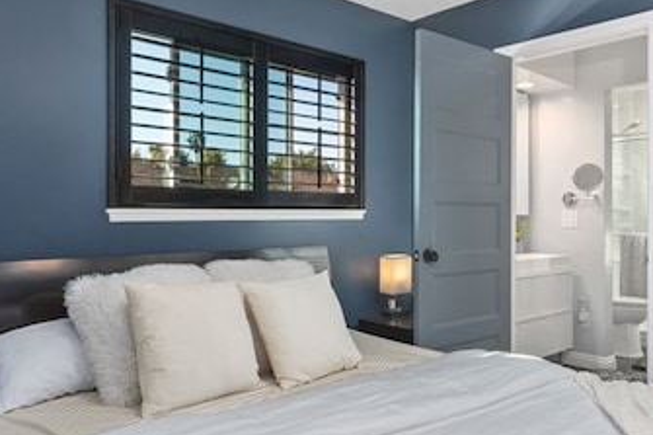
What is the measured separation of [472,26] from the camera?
3.76 meters

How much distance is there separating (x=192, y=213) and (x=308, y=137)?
89 cm

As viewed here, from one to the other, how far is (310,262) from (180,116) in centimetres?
105

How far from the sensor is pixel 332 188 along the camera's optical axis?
11.8 feet

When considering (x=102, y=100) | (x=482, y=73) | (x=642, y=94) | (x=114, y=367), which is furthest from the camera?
(x=642, y=94)

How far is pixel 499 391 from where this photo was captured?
1804 mm

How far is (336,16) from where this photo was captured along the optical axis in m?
3.62

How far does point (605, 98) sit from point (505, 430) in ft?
12.4

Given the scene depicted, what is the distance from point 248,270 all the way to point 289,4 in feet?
5.31

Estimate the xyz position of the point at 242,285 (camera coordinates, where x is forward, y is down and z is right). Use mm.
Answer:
(2355, 269, -326)

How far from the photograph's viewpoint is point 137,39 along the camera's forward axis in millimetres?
2822

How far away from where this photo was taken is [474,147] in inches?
136

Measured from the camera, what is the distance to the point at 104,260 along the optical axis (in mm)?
2592

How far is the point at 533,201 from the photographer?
503cm

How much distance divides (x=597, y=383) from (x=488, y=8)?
256 cm

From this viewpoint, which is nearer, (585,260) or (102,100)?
(102,100)

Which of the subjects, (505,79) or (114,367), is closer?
(114,367)

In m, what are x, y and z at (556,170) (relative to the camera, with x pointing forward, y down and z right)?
(4.87, -0.40, 1.96)

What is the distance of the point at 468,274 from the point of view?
135 inches

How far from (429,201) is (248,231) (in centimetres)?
100

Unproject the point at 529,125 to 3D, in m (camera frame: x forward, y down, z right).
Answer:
(5.06, -0.81, 1.79)

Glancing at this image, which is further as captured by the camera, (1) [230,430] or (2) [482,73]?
(2) [482,73]

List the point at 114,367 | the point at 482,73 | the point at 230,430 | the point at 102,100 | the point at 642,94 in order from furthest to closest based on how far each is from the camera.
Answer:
the point at 642,94 > the point at 482,73 > the point at 102,100 > the point at 114,367 > the point at 230,430
